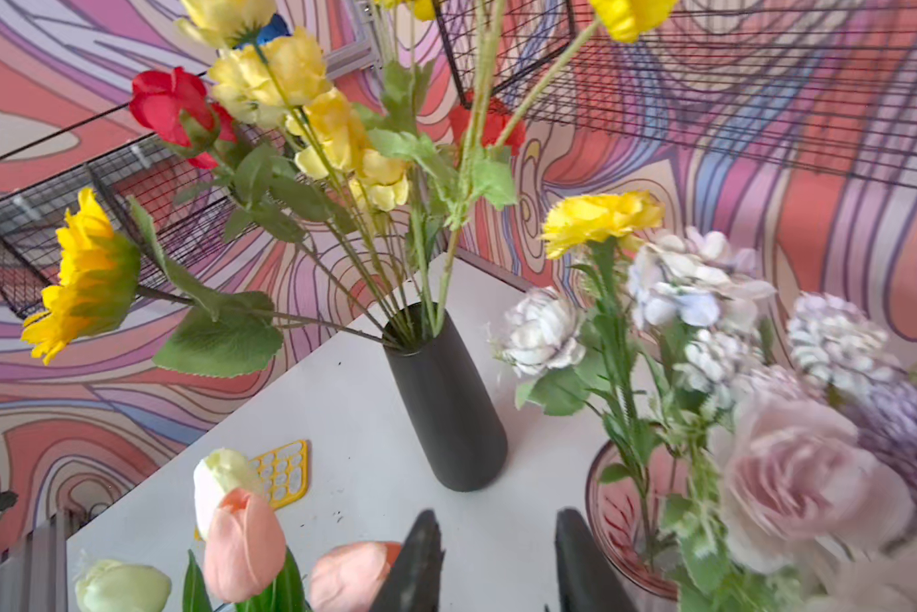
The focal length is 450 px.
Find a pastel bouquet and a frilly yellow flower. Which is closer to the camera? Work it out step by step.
Pastel bouquet: pixel (833, 528), depth ≈ 15.8 cm
Frilly yellow flower: pixel (590, 218), depth ≈ 25.5 cm
Depths: 15.8 < 25.5
Answer: pastel bouquet
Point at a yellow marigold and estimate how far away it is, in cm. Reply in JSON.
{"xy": [90, 299], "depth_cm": 25.1}
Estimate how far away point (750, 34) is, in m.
0.37
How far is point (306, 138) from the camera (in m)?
0.34
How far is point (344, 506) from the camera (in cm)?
55.4
